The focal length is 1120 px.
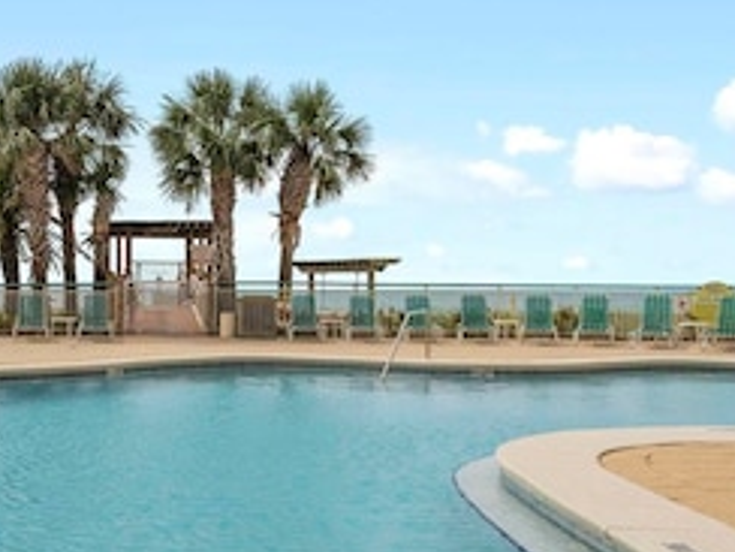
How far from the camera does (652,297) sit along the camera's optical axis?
23.6 meters

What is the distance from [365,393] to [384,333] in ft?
29.0

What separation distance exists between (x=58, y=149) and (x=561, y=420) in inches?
666

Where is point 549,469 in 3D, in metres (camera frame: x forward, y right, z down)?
(7.84, 1.19, 1.30)

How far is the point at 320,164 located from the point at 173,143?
3458 mm

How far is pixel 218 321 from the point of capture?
80.0ft

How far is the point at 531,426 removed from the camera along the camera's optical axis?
485 inches

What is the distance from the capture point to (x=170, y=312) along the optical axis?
25.1 meters

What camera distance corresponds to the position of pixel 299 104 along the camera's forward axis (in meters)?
26.0

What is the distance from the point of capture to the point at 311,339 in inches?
942

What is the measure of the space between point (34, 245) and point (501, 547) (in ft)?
71.1

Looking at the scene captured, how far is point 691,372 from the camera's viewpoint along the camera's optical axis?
1916 cm

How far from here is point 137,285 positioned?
25.0 m

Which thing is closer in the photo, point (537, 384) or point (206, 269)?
point (537, 384)

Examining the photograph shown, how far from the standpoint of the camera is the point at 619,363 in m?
18.4

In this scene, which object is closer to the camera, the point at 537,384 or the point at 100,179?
the point at 537,384

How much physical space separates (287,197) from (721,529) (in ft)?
68.2

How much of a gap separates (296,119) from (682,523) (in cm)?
2064

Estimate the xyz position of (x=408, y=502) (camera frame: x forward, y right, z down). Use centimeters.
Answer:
(799, 26, 158)

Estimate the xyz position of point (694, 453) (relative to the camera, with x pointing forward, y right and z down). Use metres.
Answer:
(8.90, 2.38, 1.33)
